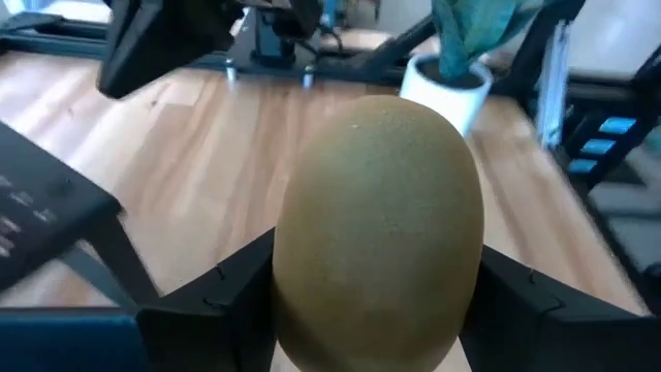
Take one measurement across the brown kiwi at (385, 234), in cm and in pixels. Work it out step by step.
Physical size ≈ 4.6 cm
Edges: (276, 234), (482, 234)
Apparent size = 482 - 276 = 206 px
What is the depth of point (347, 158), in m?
0.071
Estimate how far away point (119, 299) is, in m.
0.247
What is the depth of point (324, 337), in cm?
7.3
